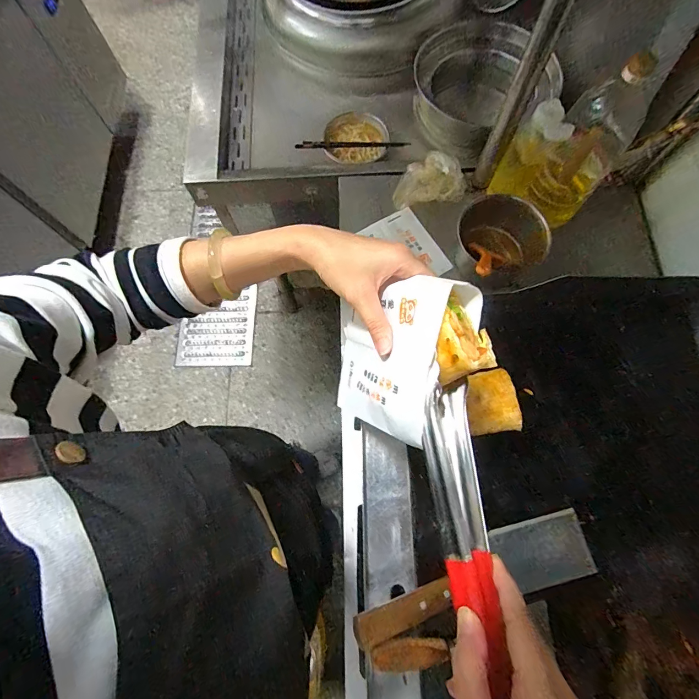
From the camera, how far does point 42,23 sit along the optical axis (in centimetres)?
126.5

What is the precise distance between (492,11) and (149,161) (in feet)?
4.823

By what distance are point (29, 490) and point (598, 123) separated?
75.2 cm

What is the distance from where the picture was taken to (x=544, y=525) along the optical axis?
0.446m

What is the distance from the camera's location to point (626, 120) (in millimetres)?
563

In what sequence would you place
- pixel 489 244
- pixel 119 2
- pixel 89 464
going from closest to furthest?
1. pixel 89 464
2. pixel 489 244
3. pixel 119 2

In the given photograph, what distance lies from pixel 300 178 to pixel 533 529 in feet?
2.441

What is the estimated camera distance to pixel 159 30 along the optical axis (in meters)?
2.066

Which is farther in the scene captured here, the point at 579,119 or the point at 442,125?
the point at 442,125

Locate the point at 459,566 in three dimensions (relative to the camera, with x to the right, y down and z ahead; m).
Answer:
(0.071, 0.141, 0.249)

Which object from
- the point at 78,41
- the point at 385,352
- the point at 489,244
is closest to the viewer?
the point at 385,352

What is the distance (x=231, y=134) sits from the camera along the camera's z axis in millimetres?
885

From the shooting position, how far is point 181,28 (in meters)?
2.059

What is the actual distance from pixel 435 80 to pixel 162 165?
132.9 cm

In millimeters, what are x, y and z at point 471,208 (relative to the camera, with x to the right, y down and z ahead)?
(225, -258, 702)

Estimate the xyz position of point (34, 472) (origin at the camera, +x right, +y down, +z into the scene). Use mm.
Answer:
(-163, 64, 199)

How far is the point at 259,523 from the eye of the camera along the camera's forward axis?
0.330 m

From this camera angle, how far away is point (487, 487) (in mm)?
489

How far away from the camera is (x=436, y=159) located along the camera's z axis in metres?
0.749

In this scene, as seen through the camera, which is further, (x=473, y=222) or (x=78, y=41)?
(x=78, y=41)

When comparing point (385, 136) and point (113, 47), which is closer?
point (385, 136)

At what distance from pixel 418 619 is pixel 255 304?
4.384 feet
